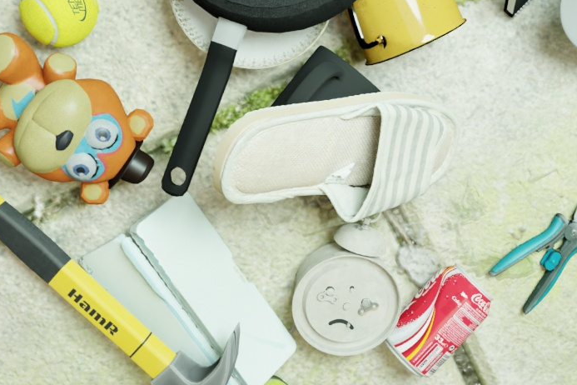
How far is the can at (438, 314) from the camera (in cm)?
75.8
